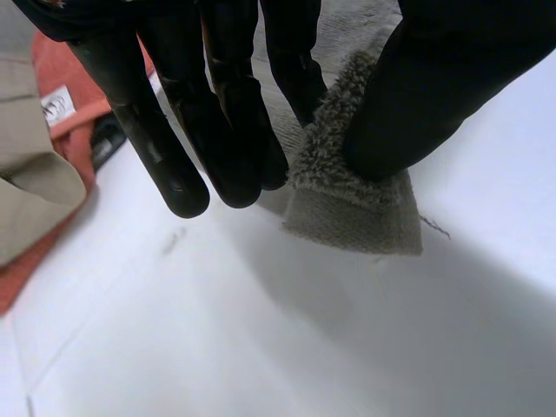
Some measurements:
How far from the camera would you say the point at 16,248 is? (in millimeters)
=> 332 millimeters
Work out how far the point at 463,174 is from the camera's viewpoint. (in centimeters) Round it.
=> 20 centimeters
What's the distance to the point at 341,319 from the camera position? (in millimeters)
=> 200 millimeters
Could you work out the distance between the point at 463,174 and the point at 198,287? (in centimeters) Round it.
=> 19 centimeters
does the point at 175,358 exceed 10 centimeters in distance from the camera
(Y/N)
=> Y
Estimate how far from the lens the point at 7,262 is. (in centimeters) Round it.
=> 34 centimeters
